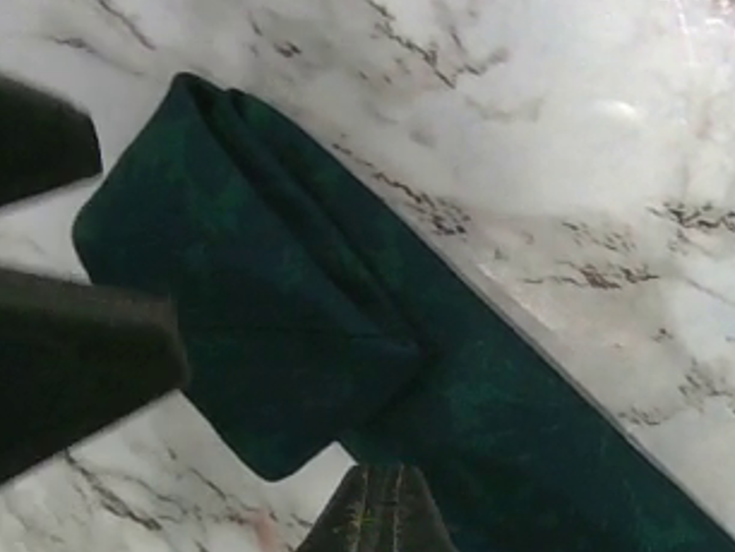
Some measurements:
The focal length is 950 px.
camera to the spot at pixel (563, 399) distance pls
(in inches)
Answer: 6.7
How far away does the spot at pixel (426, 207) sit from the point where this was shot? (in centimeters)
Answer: 18.0
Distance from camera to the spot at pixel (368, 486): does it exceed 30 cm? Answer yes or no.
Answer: No
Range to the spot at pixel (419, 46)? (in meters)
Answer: 0.177
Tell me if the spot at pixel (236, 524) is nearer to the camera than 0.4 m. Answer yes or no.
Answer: Yes
